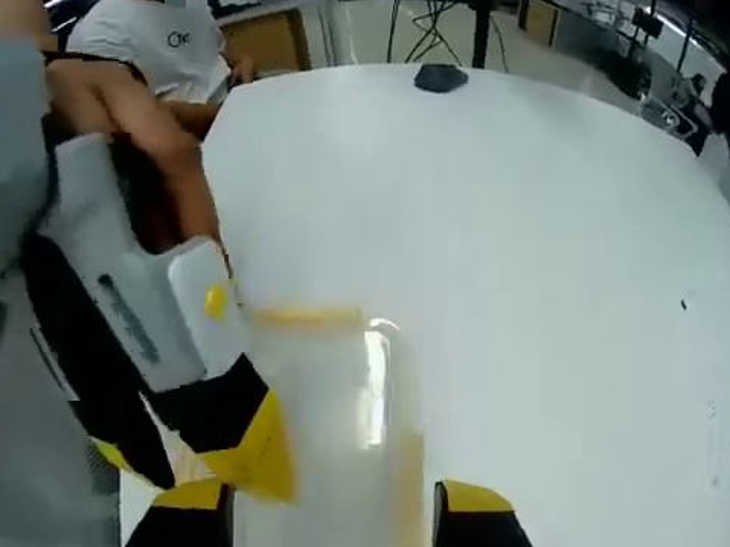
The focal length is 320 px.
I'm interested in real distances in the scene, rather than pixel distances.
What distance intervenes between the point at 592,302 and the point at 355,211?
9.40 inches

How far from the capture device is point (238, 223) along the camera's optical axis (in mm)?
299

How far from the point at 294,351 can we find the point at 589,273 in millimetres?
282

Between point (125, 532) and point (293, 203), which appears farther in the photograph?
point (293, 203)

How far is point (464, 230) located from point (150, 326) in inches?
10.64

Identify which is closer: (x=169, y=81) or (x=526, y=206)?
(x=526, y=206)

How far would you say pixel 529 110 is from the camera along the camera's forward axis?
42.3cm

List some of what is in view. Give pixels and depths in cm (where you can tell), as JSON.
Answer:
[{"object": "white table", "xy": [525, 273], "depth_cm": 26.0}, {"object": "clear plastic container", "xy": [326, 395]}, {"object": "white shirt", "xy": [159, 29]}]

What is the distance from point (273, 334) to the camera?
23.5 centimetres

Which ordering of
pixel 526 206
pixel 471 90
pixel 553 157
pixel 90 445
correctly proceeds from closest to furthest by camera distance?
pixel 90 445
pixel 526 206
pixel 553 157
pixel 471 90

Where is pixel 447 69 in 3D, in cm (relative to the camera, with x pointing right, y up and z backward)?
(13.9, 33.3, -43.1)

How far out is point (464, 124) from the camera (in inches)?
15.11

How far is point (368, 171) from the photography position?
0.329 m

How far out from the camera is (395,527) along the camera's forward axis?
15.9cm

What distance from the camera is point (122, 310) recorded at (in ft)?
0.182

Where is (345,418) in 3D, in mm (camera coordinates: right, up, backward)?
(-12, -97, -201)

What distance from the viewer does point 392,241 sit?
27.8 cm

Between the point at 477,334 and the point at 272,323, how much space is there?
159 mm
